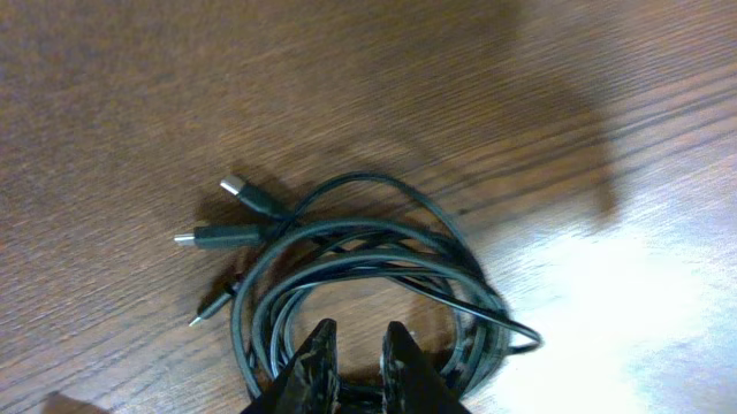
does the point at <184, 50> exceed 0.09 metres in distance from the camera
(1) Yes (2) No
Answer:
(1)
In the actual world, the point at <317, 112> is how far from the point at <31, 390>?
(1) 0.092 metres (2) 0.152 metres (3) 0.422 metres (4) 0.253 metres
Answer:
(2)
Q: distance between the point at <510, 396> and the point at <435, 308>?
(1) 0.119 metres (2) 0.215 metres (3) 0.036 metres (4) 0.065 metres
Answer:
(4)
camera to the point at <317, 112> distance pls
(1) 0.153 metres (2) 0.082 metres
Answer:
(1)
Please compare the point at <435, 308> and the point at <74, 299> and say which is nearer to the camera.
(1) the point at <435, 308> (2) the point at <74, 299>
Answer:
(2)
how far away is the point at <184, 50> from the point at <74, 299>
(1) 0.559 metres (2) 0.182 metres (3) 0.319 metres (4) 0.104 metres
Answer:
(4)
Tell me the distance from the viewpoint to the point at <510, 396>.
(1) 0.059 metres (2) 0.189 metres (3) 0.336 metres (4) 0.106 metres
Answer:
(2)
